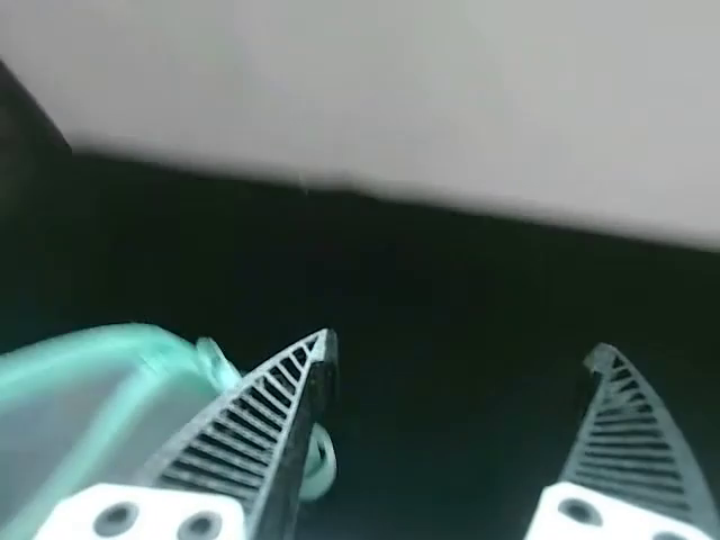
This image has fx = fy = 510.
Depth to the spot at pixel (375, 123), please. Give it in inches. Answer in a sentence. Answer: Along the camera's viewing axis, the spot at pixel (375, 123) is 16.7 inches out.
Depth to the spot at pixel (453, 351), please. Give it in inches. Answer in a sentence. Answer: Along the camera's viewing axis, the spot at pixel (453, 351) is 14.5 inches out.
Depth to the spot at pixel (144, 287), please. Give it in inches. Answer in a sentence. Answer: Along the camera's viewing axis, the spot at pixel (144, 287) is 18.3 inches out.
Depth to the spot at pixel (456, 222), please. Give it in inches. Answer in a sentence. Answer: Along the camera's viewing axis, the spot at pixel (456, 222) is 17.6 inches out.
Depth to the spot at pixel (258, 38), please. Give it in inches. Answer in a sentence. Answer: Along the camera's viewing axis, the spot at pixel (258, 38) is 15.0 inches out.
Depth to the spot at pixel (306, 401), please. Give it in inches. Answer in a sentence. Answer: Along the camera's viewing axis, the spot at pixel (306, 401) is 4.5 inches out.
